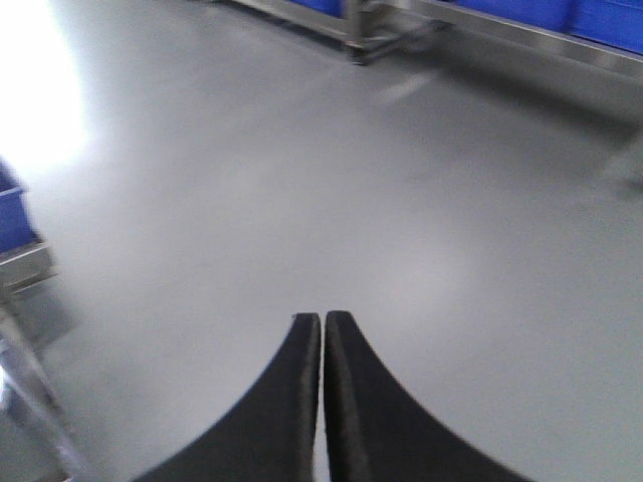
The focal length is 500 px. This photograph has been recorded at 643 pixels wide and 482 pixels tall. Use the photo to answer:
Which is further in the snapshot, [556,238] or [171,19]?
[171,19]

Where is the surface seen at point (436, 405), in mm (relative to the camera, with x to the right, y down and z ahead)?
(259, 409, 1124)

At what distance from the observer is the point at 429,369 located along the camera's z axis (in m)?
1.189

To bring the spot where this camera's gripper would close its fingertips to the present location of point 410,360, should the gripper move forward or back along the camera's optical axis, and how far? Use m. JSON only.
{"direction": "forward", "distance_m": 1.087}

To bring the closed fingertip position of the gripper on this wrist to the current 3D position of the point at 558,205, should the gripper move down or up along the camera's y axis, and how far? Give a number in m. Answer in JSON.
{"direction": "up", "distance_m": 0.090}

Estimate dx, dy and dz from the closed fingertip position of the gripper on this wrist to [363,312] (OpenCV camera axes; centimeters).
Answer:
(11.1, 20.7, 120.2)

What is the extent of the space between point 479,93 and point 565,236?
889mm

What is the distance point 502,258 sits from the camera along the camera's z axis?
4.714ft

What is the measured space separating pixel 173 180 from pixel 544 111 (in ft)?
4.841

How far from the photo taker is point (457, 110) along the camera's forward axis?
80.82 inches

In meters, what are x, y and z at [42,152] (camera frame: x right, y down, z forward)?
(-1.109, -0.287, 1.992)

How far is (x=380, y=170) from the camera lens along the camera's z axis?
178.5 centimetres

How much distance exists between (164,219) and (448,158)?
1025 mm

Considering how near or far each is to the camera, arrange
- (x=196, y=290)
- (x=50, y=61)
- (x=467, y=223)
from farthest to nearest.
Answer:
1. (x=50, y=61)
2. (x=467, y=223)
3. (x=196, y=290)

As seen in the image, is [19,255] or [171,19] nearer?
[19,255]

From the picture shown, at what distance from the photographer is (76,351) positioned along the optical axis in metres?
1.293

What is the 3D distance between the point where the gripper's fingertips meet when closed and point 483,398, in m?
1.133

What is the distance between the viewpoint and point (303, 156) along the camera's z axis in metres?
1.874

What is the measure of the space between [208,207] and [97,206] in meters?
0.388

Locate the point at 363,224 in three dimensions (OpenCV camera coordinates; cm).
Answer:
(13.3, 0.1, 157.8)

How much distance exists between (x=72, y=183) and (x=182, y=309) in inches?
31.43

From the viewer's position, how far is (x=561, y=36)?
64.87 inches

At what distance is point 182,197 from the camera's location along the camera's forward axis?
1.736m

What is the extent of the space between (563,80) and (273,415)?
8.054 feet

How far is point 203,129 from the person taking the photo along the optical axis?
206.4 cm

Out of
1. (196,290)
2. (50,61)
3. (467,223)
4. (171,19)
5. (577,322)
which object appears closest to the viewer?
(577,322)

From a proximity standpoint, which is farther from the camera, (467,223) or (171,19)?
(171,19)
